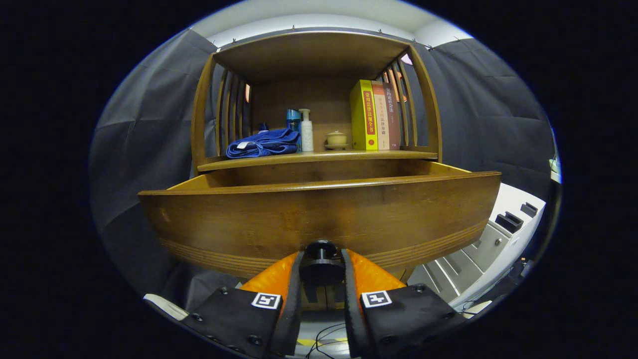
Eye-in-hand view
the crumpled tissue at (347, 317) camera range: no crumpled tissue in view
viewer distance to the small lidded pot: 580 millimetres
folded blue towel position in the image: (264, 143)
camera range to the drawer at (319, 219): 142 millimetres
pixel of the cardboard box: cardboard box not found
